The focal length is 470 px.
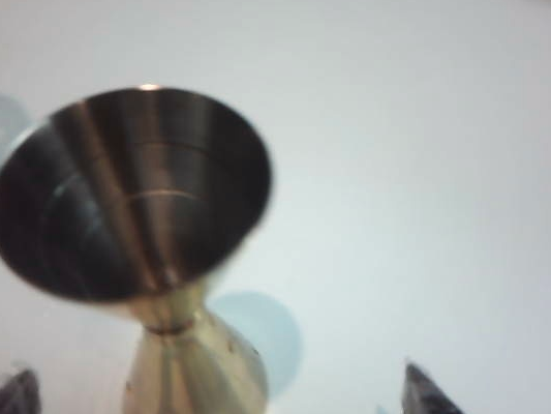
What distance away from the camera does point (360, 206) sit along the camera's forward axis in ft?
0.740

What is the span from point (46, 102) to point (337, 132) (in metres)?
0.164

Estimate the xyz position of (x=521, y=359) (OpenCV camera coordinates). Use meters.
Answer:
(0.094, 0.058, 0.184)

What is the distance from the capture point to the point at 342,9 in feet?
1.078

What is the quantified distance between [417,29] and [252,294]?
0.732ft

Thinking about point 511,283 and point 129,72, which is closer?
point 511,283

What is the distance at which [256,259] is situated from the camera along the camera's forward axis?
206mm

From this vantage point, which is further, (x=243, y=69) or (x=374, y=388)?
(x=243, y=69)

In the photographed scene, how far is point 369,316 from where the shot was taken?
19.2 cm

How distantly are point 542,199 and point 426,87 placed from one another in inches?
3.60

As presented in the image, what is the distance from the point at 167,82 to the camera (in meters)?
0.276

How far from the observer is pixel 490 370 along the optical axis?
0.182 m

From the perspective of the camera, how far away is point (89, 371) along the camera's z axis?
6.90 inches

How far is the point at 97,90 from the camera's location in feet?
0.884

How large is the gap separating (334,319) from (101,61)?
210 mm

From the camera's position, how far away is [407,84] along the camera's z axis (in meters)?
0.281

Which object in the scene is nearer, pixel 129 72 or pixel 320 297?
pixel 320 297

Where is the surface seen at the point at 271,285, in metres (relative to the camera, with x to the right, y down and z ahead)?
(-0.002, 0.033, 0.199)

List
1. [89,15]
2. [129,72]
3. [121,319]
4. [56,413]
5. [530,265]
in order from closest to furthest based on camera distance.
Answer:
[56,413] → [121,319] → [530,265] → [129,72] → [89,15]

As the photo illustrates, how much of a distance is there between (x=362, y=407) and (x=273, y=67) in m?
0.197

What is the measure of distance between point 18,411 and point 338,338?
0.126 metres

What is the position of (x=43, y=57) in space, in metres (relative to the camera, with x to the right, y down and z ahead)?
(-0.143, -0.092, 0.286)

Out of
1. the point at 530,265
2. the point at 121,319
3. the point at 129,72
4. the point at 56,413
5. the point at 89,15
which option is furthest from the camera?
the point at 89,15
